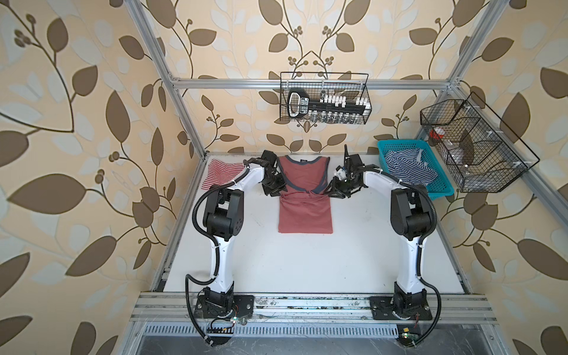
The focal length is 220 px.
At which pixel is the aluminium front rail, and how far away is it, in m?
(171, 307), 0.770 m
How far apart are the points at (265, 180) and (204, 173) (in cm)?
48.0
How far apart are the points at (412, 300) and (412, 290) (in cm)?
3.3
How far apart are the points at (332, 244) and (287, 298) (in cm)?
27.5
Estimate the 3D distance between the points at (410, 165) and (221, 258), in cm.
99.3
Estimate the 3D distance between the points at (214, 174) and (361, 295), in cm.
83.0
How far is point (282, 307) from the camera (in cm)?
76.9
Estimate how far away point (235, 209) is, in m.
0.564
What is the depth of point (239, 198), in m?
0.563
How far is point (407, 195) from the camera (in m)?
0.621
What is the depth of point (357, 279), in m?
0.820
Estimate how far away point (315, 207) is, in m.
0.997
